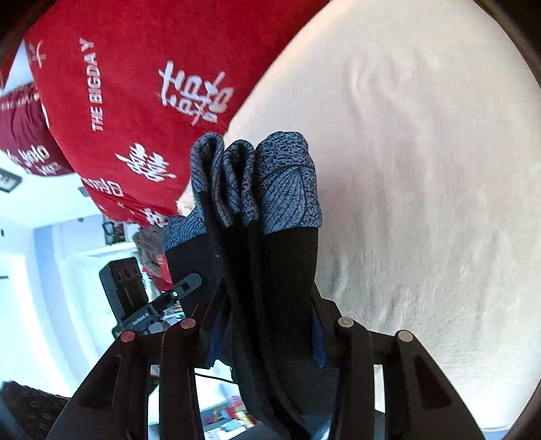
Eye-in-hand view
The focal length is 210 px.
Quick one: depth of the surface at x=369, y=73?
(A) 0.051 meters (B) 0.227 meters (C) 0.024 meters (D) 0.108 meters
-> D
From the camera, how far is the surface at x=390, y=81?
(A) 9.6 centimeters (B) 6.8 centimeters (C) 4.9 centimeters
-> A
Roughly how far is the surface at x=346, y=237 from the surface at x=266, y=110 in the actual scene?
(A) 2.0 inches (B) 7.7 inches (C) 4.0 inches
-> B
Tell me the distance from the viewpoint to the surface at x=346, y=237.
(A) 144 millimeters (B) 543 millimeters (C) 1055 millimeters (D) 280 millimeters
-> A
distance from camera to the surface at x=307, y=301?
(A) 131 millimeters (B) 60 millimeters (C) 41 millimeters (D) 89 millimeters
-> D
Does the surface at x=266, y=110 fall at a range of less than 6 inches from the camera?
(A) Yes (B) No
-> B
